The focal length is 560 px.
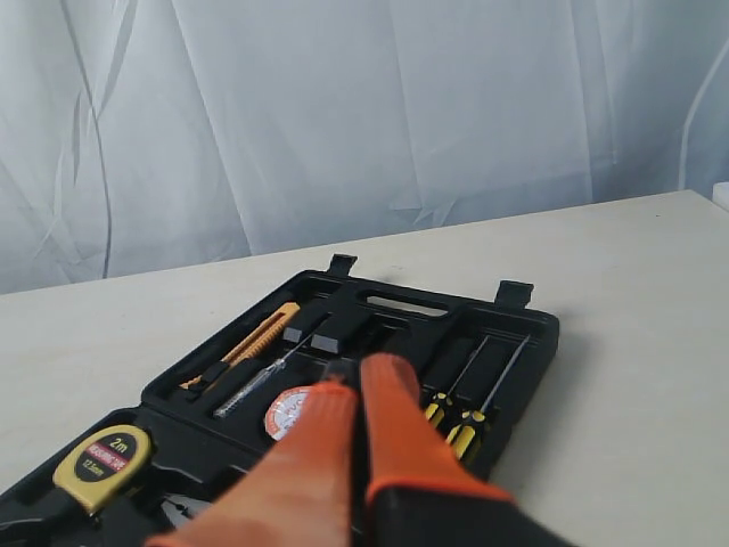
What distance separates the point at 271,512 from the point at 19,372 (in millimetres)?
606

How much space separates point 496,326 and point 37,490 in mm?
341

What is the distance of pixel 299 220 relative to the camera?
766mm

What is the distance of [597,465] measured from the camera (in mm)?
345

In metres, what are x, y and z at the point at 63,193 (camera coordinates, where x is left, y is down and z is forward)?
(0.411, -0.078, 0.776)

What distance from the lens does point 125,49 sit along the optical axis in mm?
684

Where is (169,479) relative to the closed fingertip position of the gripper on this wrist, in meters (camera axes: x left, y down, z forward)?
(0.122, 0.113, 0.239)

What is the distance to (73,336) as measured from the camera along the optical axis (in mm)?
611

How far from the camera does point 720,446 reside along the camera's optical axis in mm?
340

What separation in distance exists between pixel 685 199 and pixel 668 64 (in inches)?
6.23

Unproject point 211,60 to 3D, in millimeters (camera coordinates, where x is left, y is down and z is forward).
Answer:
(183, -229, 682)

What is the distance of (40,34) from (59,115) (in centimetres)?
9.8

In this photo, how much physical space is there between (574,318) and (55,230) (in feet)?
2.299

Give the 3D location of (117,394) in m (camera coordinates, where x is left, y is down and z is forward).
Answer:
(0.216, 0.128, 0.500)

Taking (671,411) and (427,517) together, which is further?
(671,411)

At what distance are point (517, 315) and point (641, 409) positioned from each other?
0.105 m

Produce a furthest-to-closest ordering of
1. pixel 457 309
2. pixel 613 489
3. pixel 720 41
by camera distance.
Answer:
pixel 720 41 > pixel 457 309 > pixel 613 489

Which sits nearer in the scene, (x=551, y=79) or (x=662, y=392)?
(x=662, y=392)

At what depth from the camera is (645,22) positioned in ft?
2.078

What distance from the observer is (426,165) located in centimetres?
71.8

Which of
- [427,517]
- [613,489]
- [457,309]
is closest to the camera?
[427,517]

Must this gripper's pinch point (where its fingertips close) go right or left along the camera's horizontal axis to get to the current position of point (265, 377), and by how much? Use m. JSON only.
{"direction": "left", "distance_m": 0.075}

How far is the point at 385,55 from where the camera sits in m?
0.663

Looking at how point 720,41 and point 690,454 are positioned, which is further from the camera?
point 720,41

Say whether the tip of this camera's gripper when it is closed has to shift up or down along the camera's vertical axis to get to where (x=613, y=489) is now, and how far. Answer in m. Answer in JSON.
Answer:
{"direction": "down", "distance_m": 0.106}

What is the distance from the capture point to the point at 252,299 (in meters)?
0.614

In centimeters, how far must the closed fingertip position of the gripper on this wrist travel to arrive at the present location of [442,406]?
26.9
